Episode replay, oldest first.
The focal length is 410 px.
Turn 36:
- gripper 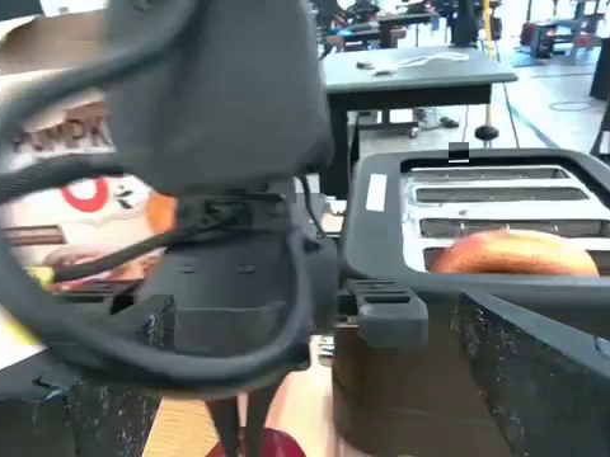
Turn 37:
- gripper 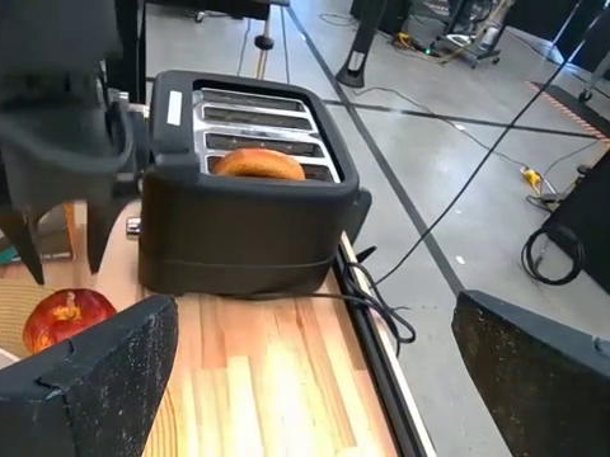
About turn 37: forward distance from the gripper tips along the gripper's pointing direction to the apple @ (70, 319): 7.6in
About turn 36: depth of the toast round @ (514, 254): 10.0in
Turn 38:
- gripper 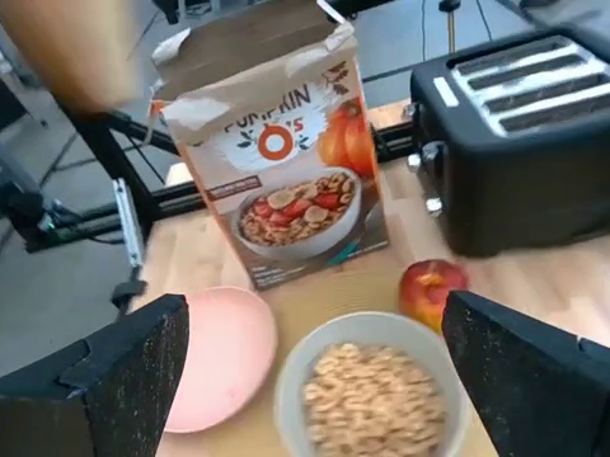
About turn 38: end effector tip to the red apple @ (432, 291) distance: 13.1in
